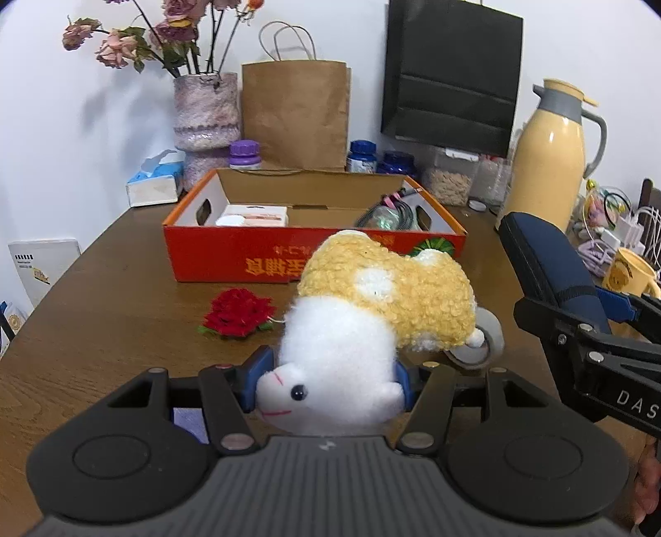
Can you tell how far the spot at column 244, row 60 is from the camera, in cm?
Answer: 50.5 cm
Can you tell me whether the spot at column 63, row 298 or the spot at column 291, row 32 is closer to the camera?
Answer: The spot at column 63, row 298
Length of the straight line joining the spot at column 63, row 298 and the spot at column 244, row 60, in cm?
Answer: 54.4 cm
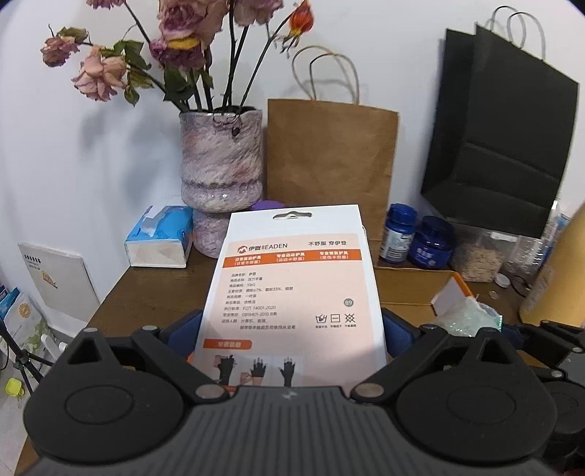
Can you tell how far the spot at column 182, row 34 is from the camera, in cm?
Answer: 19.3 cm
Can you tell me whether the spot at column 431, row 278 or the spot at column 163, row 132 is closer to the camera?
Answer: The spot at column 431, row 278
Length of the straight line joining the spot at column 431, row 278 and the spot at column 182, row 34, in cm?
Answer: 43.2 cm
